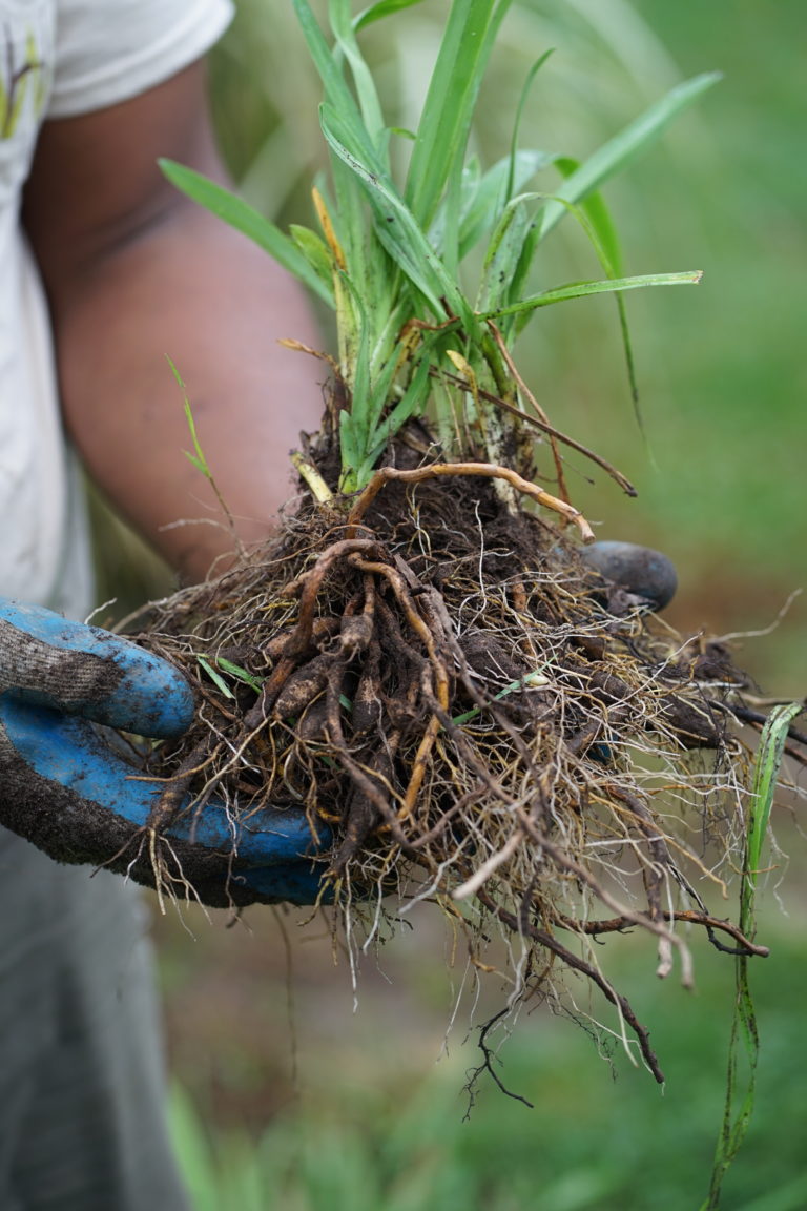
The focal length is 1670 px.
Question: What is the distance between the camera and the rhizome clump near (464,727)?
Answer: 60.6 centimetres

